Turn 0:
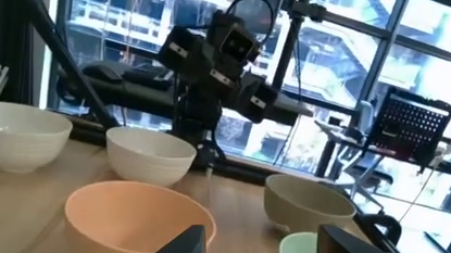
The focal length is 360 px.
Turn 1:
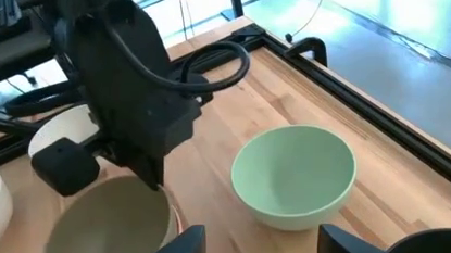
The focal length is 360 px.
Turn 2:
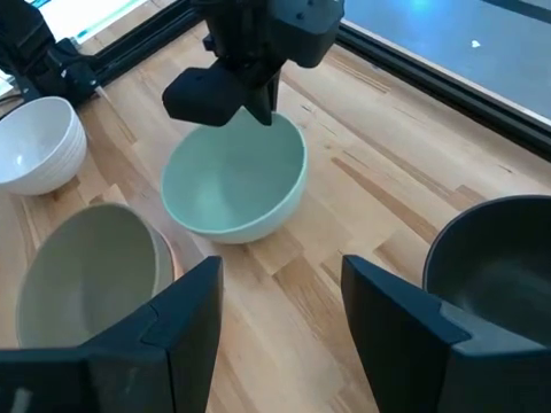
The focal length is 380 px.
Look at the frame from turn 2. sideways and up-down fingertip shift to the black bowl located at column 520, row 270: Right: 20.4 cm, down: 9.6 cm.
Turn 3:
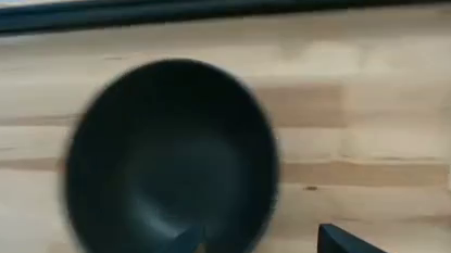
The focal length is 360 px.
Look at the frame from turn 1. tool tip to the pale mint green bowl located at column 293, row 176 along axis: 37.4 cm.
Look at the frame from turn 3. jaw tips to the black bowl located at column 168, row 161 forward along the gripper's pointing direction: 18.1 cm.
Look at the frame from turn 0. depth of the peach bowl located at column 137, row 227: 41.5 cm.
